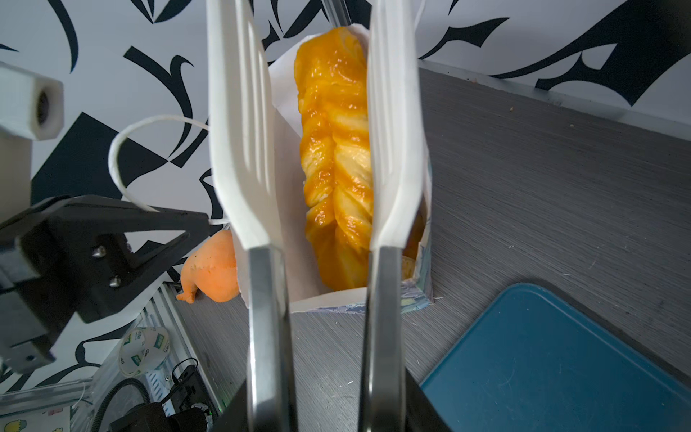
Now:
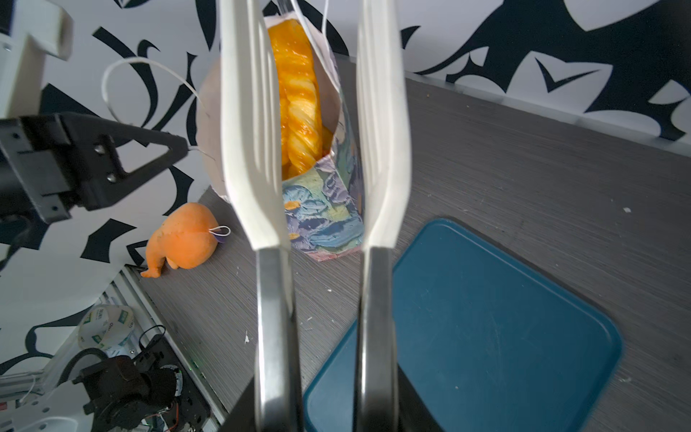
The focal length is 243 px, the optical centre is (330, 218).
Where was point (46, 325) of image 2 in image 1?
[93, 340]
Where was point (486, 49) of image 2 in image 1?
[611, 47]
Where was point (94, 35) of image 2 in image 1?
[125, 56]
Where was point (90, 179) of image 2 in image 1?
[88, 288]
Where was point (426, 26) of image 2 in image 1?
[518, 18]
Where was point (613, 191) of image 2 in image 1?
out of view
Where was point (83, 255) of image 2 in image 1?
hidden
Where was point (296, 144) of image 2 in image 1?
[346, 203]
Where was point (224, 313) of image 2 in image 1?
hidden
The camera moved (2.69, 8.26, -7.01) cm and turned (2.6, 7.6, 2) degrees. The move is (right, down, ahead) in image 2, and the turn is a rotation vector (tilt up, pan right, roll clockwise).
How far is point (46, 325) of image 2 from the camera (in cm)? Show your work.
Same point in image 1: (93, 340)
Lens distortion: small, but non-square pixels can throw off triangulation
Estimated depth ≈ 53.8 cm
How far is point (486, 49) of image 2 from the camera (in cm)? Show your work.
Same point in image 1: (611, 47)
Lens distortion: small, but non-square pixels can throw off triangulation
Estimated depth ≈ 43.1 cm
